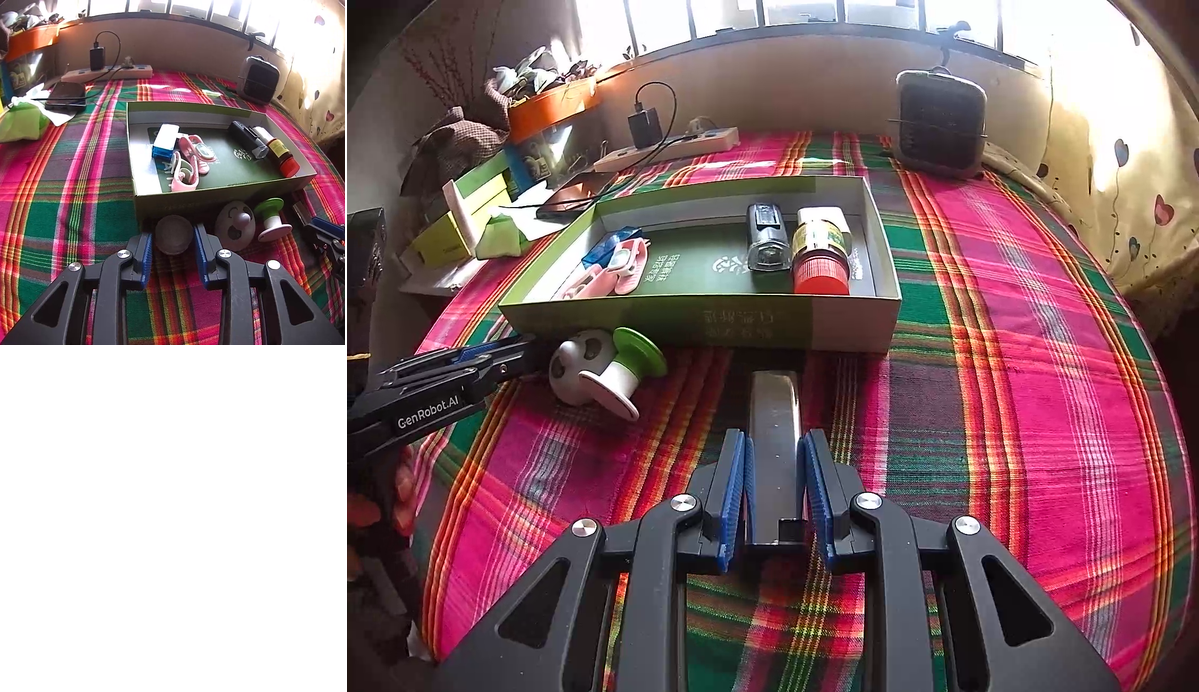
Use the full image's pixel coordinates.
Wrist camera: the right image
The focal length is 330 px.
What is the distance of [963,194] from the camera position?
0.919 ft

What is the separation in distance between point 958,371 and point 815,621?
12.7cm

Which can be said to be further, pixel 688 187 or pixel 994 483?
pixel 688 187

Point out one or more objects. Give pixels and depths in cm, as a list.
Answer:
- flat dark metal bar [773, 421]: 12.4 cm
- green cardboard box [692, 324]: 15.2 cm
- small heater [941, 122]: 26.4 cm
- red-capped bottle [820, 250]: 15.8 cm

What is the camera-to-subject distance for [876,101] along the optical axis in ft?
1.342

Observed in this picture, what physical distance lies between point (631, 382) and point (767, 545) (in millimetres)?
89

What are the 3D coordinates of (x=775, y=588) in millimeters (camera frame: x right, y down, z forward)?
(2, 81, 94)

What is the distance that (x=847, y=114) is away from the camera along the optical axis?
1.452 feet

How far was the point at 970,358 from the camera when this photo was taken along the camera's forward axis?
0.478 feet

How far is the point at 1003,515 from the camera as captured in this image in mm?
96

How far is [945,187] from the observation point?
290mm

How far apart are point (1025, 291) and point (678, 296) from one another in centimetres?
22.2

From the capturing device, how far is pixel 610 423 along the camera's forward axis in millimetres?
143

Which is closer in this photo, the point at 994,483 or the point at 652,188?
the point at 994,483

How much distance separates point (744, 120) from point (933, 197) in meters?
0.419

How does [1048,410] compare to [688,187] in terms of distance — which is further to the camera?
[688,187]

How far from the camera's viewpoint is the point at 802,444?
117mm

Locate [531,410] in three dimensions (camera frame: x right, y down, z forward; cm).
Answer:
(-13.9, 3.1, 15.2)
